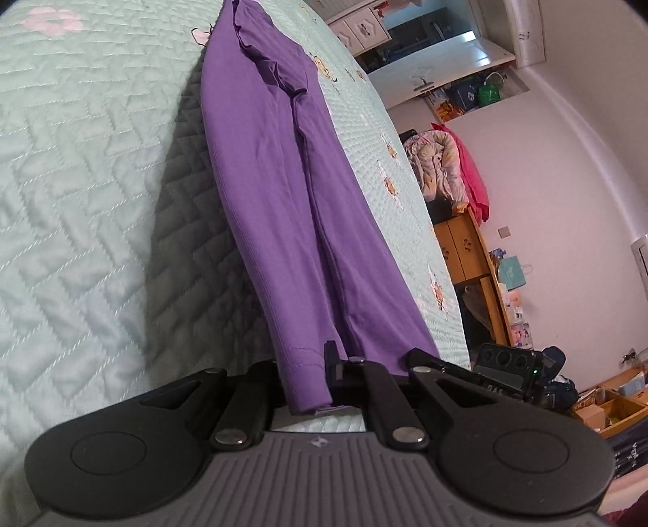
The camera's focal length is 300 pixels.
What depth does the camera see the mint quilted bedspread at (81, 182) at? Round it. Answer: 11 cm
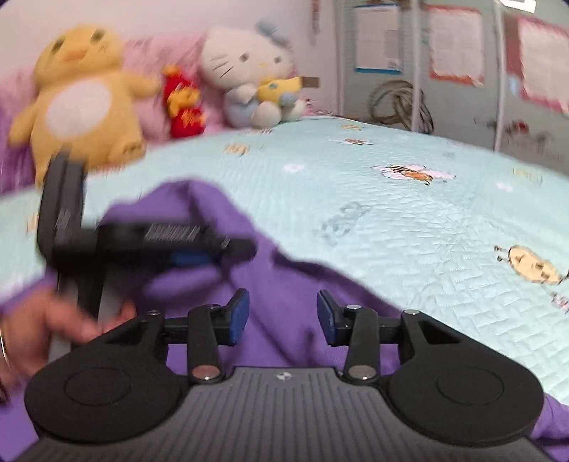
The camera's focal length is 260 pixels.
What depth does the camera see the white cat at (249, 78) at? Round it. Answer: 101 cm
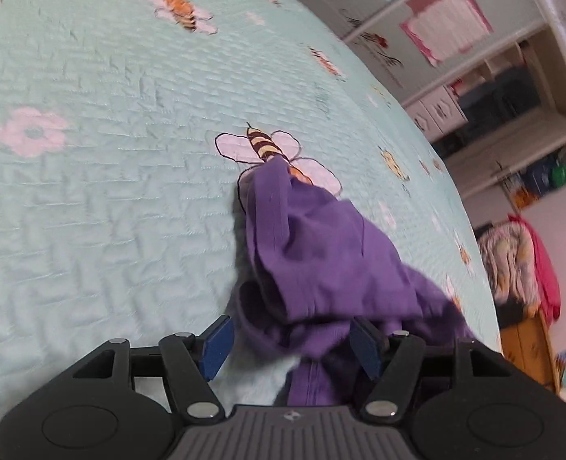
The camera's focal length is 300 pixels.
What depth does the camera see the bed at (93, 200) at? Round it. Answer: 16 cm
